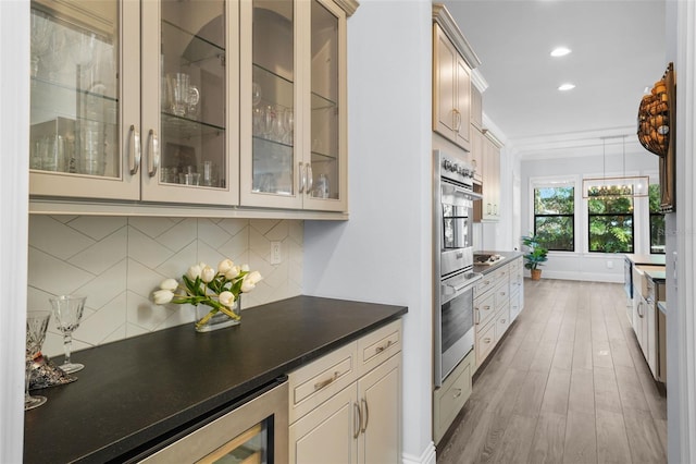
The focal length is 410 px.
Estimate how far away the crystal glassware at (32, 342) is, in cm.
107.8
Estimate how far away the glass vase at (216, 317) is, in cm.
165.5
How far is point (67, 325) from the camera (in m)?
1.197
